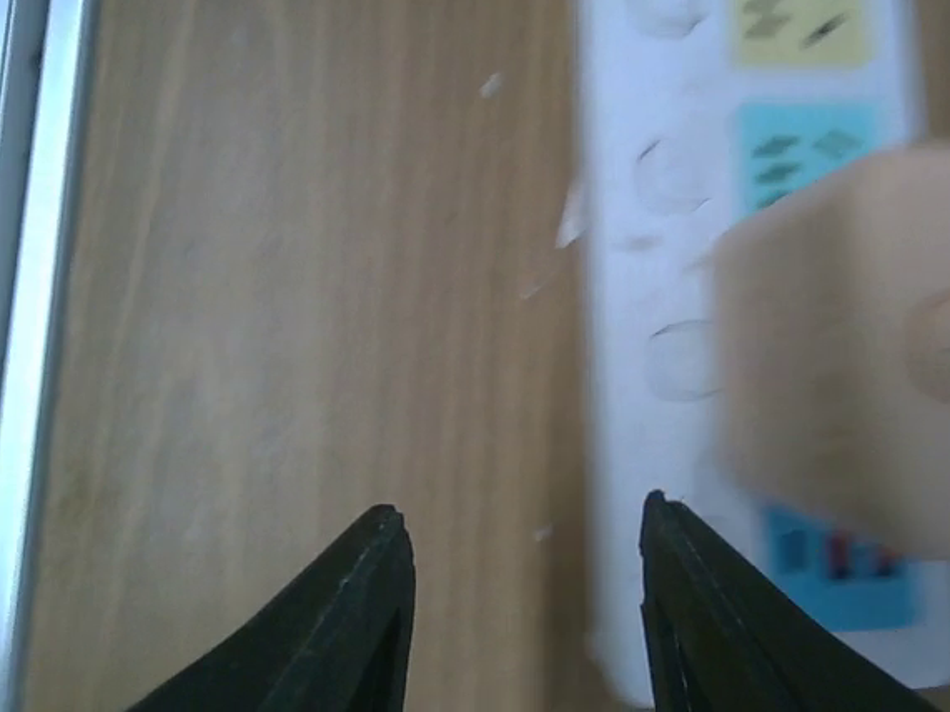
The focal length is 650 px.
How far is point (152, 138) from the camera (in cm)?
16.9
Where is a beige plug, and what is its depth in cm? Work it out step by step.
Location: (885, 296)
Edge pixels: (884, 155), (884, 541)
Apparent span = 541 − 155 = 386 px
Real span ≈ 5.3 cm
Distance = focal length × real span / apparent span = 650 × 5.3 / 386 = 8.9 cm
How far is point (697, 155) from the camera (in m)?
0.147
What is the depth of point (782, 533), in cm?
13.9
